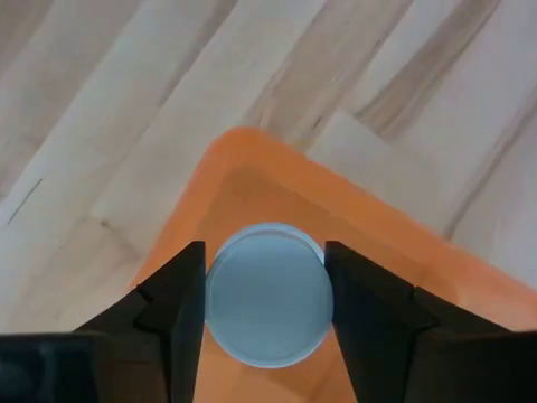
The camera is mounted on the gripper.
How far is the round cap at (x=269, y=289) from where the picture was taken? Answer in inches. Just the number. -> 3.7
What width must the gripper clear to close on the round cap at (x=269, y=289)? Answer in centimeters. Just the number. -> 3.3
